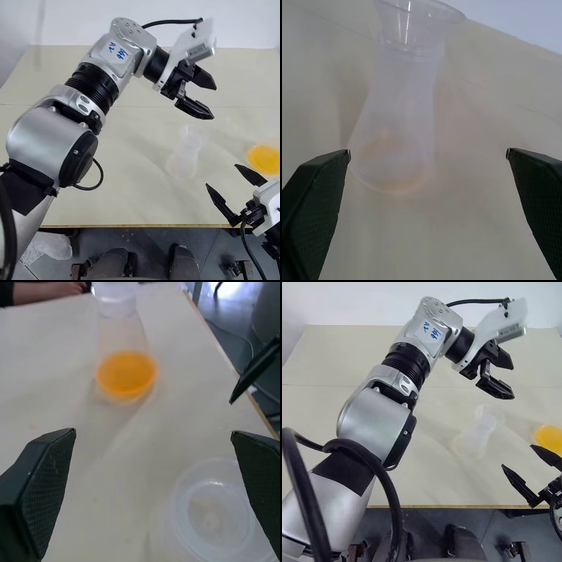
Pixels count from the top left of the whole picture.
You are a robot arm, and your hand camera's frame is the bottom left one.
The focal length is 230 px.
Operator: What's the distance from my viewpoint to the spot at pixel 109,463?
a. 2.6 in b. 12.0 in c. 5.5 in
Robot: b.
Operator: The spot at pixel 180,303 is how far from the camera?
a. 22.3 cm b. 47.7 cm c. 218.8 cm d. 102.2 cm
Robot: b.
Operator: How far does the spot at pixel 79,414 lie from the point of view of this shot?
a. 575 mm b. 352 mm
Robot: b.
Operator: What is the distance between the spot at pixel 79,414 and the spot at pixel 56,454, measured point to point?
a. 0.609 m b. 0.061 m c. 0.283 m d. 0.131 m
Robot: c.
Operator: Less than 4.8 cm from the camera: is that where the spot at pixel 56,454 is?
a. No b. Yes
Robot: a.
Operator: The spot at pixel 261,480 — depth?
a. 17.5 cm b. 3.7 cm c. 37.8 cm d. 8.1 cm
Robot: d.
